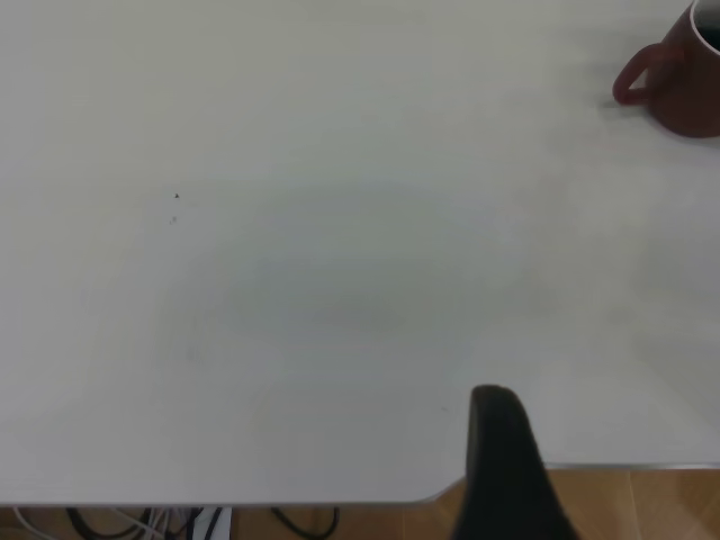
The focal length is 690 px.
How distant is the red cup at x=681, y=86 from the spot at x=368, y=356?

31.4 cm

